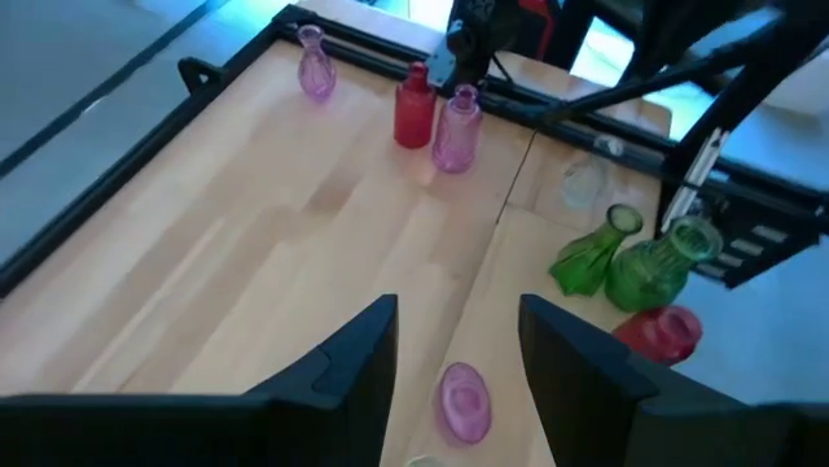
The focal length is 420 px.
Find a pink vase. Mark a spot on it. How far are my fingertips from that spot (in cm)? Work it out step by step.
Where the fingertips would meet: at (456, 311), depth ~ 11.0 cm
Pink vase: at (465, 401), depth ~ 35.4 cm
Ahead = object depth - fingertip depth = 35.4 - 11.0 = 24.4 cm
Right of the fingertips ~ 3.0 cm
Down from the fingertips ~ 11.9 cm
Straight-line distance = sqrt(ahead**2 + right**2 + down**2) = sqrt(24.4**2 + 3.0**2 + 11.9**2) = 27.3 cm
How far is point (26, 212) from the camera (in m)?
1.49
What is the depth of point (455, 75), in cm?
68.1
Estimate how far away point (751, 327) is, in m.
1.47
